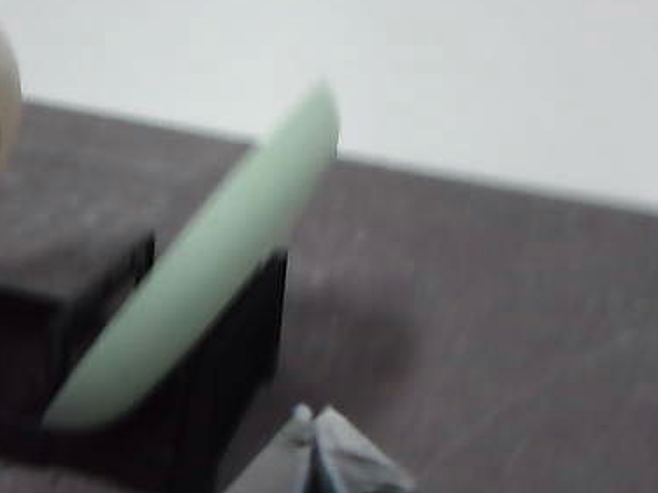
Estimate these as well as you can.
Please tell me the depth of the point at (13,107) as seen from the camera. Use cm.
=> approx. 41.6 cm
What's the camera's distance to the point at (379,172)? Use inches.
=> approx. 30.0 in
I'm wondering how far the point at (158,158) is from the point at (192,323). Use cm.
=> approx. 47.4 cm
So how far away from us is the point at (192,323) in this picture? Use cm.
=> approx. 28.1 cm
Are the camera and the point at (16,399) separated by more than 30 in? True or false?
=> false
